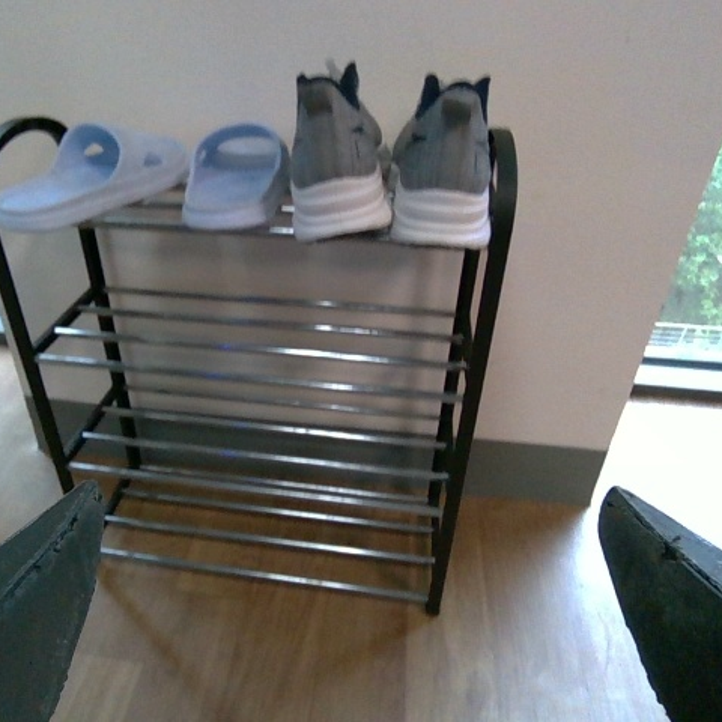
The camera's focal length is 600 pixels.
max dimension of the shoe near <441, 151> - 11.9 cm.
